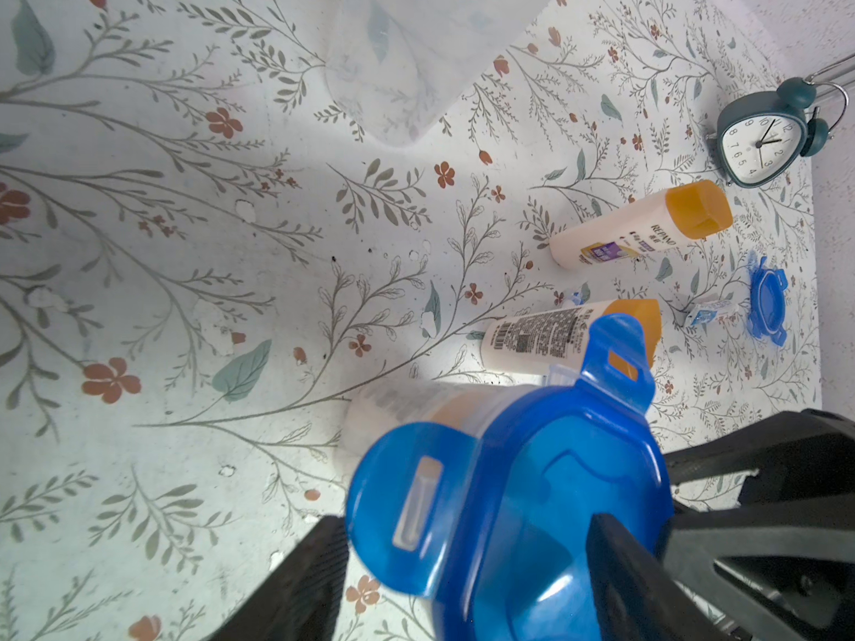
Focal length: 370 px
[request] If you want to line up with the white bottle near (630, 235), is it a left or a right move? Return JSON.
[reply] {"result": "right"}
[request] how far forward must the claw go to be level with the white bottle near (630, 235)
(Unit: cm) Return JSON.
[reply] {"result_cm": 17.7}
